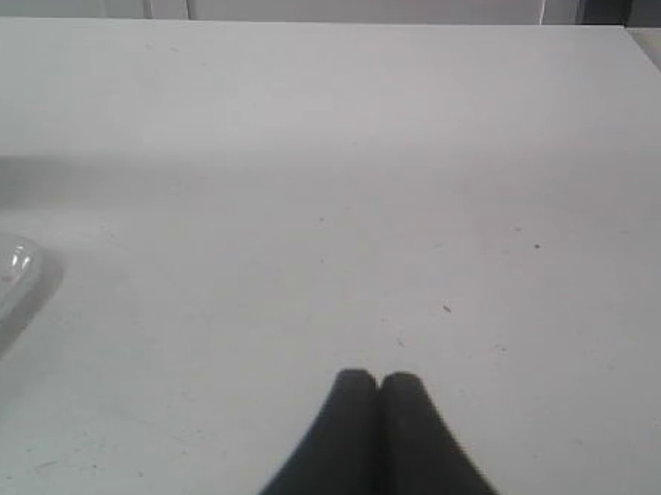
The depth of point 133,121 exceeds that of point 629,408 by 22.0 centimeters.
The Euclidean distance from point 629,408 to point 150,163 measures 33.1 centimeters.
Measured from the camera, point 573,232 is 42.4 centimeters away.
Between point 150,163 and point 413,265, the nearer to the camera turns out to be point 413,265.
